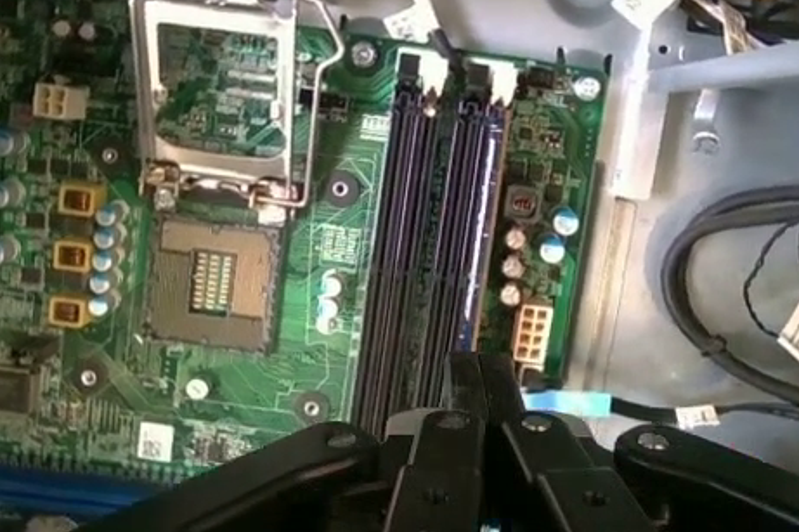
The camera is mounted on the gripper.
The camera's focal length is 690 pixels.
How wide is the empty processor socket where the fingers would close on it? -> I'd estimate 4.1 cm.
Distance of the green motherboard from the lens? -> About 22.5 cm.
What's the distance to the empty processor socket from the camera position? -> Roughly 22.4 cm from the viewpoint.
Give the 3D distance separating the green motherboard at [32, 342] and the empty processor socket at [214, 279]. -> Straight line: 6.5 cm.
